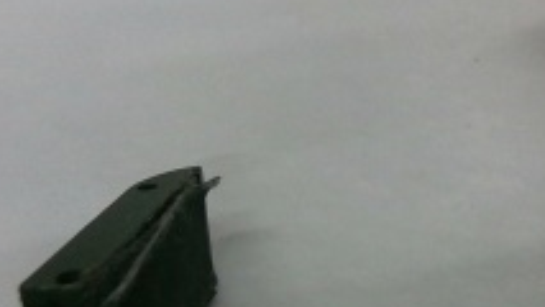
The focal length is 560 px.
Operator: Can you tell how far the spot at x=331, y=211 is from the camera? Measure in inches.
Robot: 4.3 inches
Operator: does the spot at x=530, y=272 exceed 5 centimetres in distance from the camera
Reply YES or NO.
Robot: YES
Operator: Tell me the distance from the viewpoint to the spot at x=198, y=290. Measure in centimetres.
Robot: 8.7 centimetres
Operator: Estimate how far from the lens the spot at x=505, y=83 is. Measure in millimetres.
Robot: 117 millimetres
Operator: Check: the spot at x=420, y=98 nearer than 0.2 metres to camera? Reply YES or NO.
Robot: YES
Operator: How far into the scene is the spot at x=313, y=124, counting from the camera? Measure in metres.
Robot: 0.119 metres
